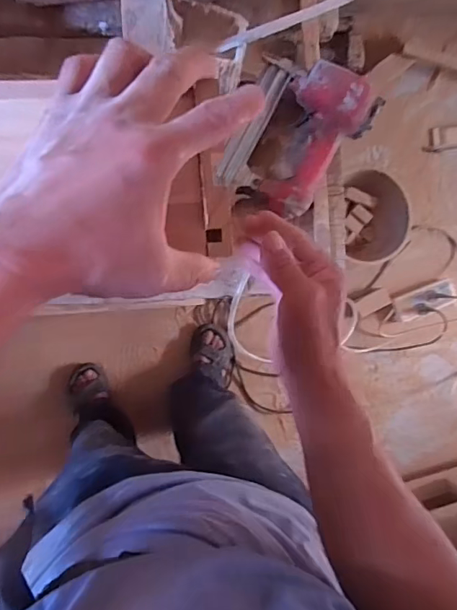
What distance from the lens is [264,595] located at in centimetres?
29.8

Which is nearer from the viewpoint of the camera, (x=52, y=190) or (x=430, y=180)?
(x=52, y=190)

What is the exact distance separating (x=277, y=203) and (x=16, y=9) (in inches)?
16.91

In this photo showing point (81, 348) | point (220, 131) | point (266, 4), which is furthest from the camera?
point (81, 348)

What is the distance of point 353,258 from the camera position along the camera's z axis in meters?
1.52

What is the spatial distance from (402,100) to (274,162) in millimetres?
998

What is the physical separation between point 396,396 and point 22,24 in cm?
137.5

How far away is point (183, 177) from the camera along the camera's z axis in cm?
29.4

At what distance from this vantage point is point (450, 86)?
59.06 inches

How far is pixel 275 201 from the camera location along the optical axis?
643mm

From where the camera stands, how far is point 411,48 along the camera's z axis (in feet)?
4.61

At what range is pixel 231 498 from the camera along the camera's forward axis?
468mm

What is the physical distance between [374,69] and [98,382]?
3.948 feet

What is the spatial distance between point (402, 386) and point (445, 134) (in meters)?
0.80

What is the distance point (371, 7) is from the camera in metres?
1.36

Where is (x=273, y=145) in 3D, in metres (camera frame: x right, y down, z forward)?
(0.065, -0.231, 0.693)

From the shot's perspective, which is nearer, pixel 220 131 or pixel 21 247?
pixel 21 247

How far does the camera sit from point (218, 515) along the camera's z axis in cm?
40.4

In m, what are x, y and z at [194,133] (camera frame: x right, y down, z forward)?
(-0.017, -0.087, 0.242)

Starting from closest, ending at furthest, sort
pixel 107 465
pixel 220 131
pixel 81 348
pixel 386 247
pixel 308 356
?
pixel 220 131, pixel 308 356, pixel 107 465, pixel 81 348, pixel 386 247

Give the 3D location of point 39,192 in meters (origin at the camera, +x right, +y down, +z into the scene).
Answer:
(-0.091, -0.054, 0.225)

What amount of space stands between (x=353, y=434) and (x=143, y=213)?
0.807 feet

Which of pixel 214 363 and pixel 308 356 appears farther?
pixel 214 363
